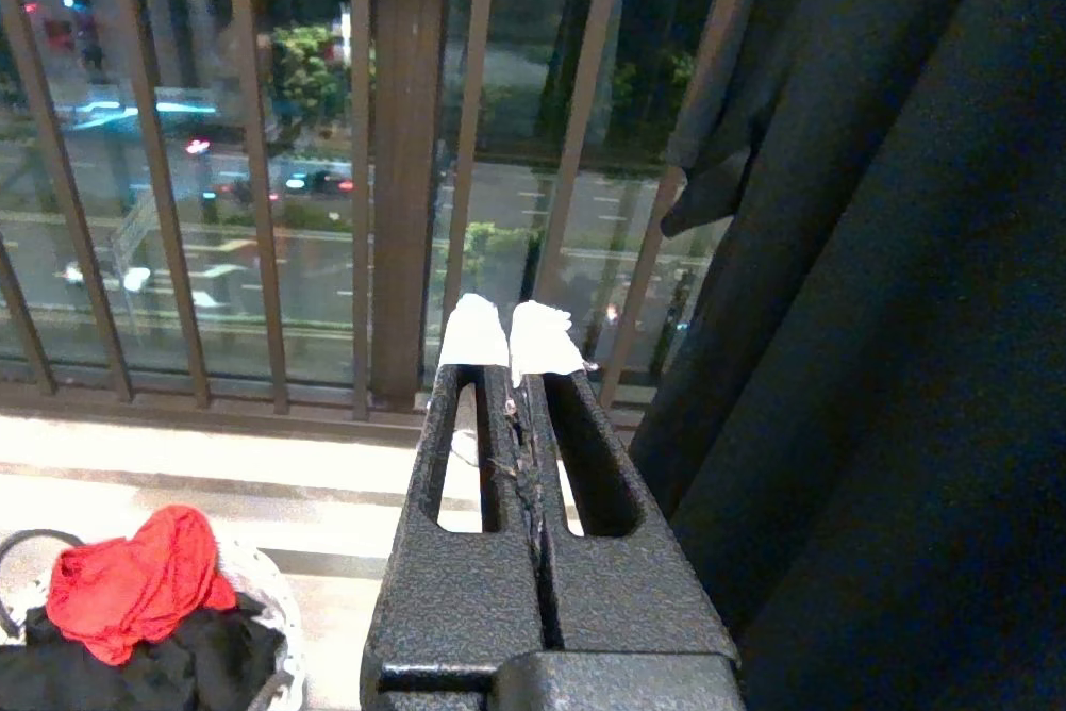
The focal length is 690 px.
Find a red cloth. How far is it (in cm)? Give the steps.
Pixel: (129, 583)
Endpoints: (114, 538), (159, 640)
Size in pixels = √((159 − 114)² + (640 − 538)²) = 111 px
Physical size ≈ 14.0 cm
Distance = focal length × physical size / size in pixels = 690 × 14.0 / 111 = 87.0 cm
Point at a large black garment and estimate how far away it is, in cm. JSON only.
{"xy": [200, 674], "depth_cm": 78.5}
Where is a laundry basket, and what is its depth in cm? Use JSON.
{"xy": [247, 567], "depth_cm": 90.1}
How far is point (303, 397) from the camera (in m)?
1.17
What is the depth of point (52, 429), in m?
1.14
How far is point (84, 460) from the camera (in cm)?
112.3
